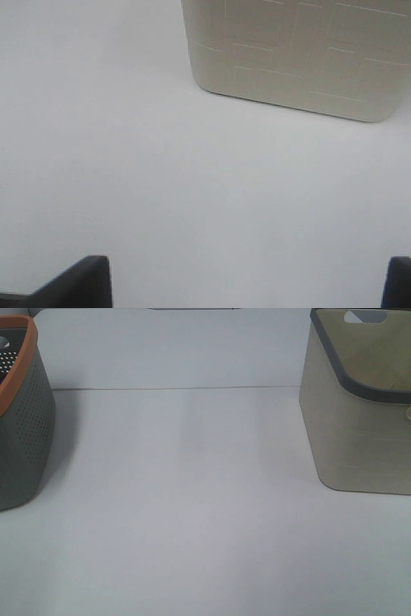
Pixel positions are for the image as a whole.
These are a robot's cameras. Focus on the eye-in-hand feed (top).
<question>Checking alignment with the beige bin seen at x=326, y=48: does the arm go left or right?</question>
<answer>Right</answer>
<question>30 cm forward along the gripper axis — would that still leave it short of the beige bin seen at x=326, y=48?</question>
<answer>Nope</answer>
